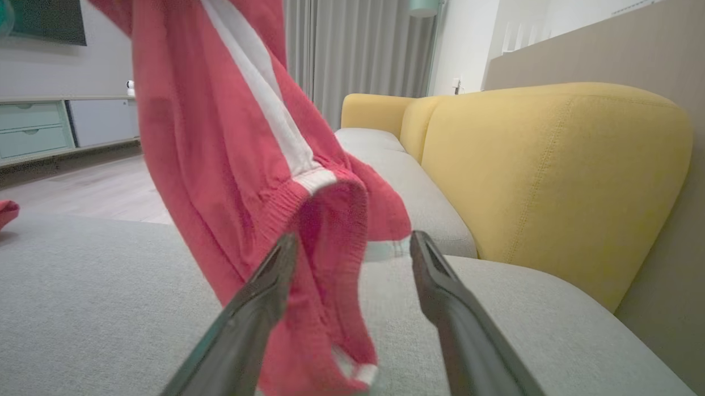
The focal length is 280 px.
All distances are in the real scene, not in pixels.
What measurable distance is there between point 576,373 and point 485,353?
29.8 cm

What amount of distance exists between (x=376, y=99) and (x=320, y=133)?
280.0 centimetres

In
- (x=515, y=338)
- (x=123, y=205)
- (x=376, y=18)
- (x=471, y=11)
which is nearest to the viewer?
(x=515, y=338)

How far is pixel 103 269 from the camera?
0.32 metres

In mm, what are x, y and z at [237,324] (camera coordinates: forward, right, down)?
(68, -29, 32)

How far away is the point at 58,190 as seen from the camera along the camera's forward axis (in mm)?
1563

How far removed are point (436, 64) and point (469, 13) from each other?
1.04 m

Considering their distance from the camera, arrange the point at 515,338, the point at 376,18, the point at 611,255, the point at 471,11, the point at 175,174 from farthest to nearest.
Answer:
the point at 376,18, the point at 471,11, the point at 611,255, the point at 515,338, the point at 175,174

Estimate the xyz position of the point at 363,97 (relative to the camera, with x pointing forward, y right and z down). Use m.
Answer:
(2.823, 0.105, -0.990)

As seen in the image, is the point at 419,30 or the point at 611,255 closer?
the point at 611,255

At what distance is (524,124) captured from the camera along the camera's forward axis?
593 mm

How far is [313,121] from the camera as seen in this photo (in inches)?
6.65

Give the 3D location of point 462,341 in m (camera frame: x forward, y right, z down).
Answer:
(0.064, 0.026, 0.034)

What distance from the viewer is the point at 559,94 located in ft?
1.78

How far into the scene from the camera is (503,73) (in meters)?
1.47

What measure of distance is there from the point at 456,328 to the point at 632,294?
0.79m

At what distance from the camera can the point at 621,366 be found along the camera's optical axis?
0.872ft

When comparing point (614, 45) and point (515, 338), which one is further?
point (614, 45)

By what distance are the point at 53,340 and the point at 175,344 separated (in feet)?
0.36

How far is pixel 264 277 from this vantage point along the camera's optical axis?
8.4 centimetres

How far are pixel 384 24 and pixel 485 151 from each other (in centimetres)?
328.6

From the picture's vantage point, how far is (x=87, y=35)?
2.26 meters

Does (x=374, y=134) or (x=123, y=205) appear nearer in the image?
(x=123, y=205)
